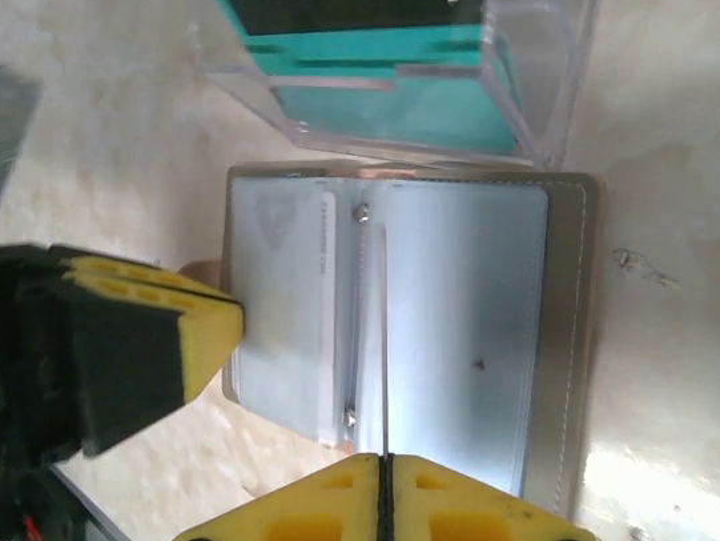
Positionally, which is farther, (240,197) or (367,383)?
(240,197)

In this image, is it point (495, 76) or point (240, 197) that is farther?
point (240, 197)

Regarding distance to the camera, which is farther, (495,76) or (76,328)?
(76,328)

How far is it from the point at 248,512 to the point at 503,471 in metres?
0.098

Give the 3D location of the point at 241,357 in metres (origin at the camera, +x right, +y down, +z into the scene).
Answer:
(-0.049, 0.036, 0.220)

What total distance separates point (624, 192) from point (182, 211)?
0.655 ft

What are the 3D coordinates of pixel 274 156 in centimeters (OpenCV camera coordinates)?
(-3.4, -4.5, 21.2)

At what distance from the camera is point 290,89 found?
0.561ft

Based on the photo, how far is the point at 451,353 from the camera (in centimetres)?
15.4

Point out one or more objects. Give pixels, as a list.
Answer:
- clear box (544, 77)

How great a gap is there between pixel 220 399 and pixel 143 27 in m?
0.190

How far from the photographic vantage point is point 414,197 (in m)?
0.159

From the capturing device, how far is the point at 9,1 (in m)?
0.384

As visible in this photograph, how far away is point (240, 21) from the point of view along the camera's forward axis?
0.530 feet

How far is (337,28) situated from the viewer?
0.138m

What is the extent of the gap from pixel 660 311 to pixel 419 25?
0.294 feet

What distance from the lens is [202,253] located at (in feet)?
0.817

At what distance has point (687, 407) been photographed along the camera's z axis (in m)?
0.121
